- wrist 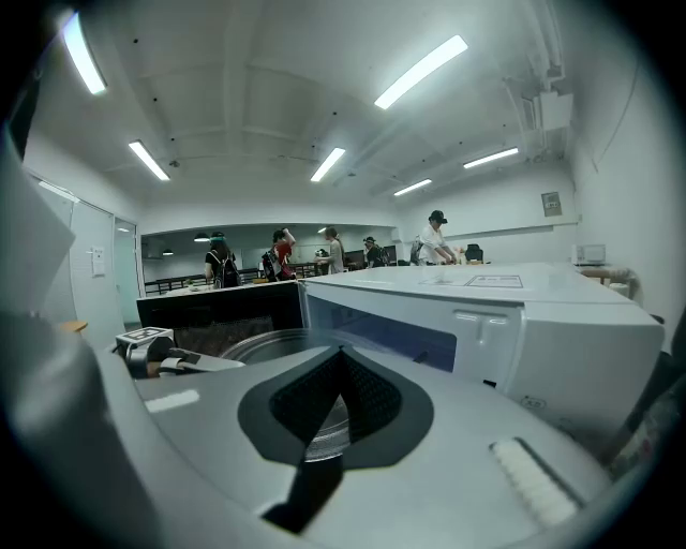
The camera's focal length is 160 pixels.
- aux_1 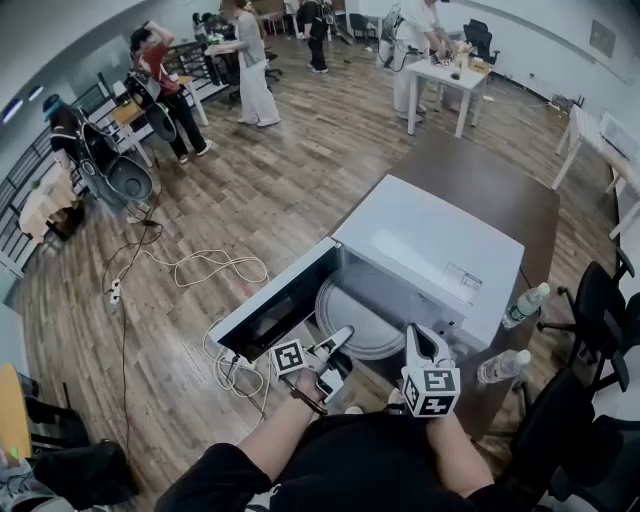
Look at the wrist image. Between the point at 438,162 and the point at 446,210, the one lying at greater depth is the point at 446,210.
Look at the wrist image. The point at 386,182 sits 5.03 m from the camera.
